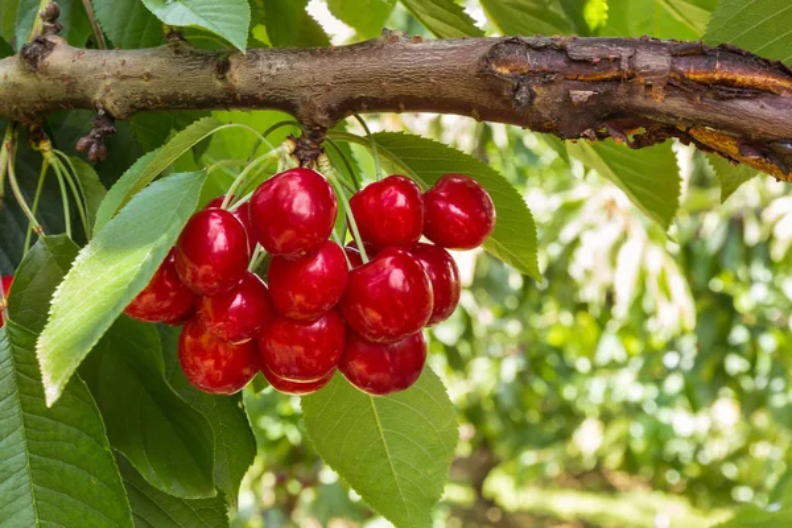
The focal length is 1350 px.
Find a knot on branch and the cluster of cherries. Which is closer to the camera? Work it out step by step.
Knot on branch: pixel (97, 136), depth: about 38.7 cm
Cluster of cherries: pixel (316, 284), depth: about 33.5 cm
Compare the depths: 33.5 < 38.7
Closer: cluster of cherries
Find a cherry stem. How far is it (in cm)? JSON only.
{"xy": [343, 201], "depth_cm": 35.3}
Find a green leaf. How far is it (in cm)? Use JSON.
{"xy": [112, 273], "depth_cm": 30.3}
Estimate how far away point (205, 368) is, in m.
0.349
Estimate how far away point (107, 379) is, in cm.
37.7
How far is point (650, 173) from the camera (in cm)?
47.1
